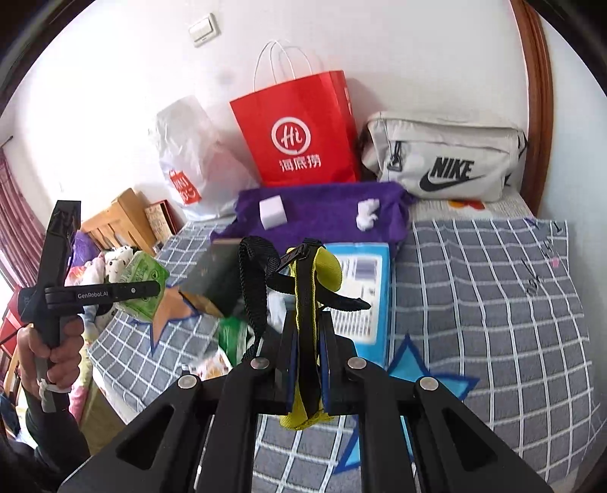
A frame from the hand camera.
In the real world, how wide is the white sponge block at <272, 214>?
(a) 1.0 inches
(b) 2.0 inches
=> b
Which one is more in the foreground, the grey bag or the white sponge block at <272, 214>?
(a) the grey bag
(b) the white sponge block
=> a
